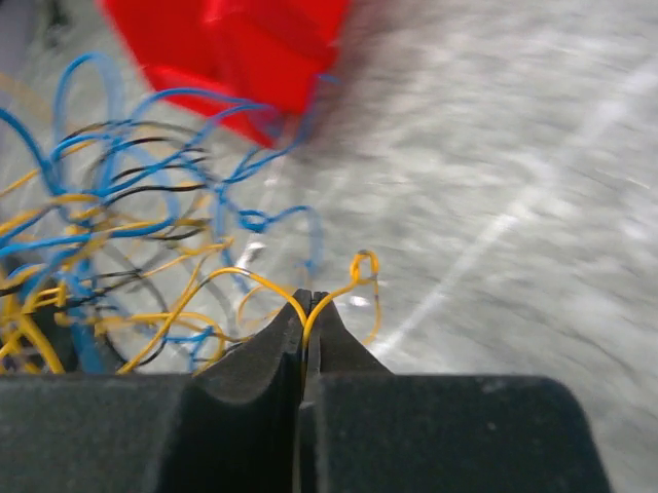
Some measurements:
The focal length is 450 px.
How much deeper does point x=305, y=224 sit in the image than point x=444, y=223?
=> About 0.049 m.
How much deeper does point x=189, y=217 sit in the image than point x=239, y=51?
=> About 0.115 m.
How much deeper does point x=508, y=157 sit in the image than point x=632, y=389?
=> About 0.033 m.
